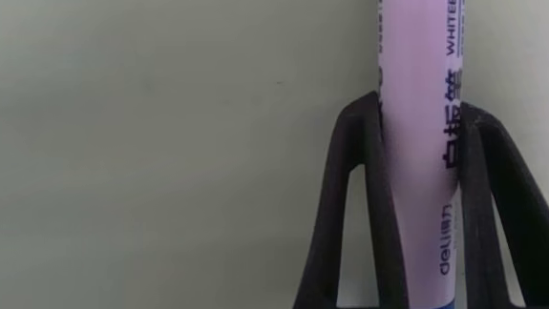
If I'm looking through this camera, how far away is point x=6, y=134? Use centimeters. 13.9 cm
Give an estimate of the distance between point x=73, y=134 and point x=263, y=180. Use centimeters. 4.1 cm
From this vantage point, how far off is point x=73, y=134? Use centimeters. 13.7 cm
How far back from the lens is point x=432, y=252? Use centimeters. 11.8 cm
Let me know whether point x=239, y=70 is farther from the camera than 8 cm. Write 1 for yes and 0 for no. 1
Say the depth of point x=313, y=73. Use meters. 0.126 m
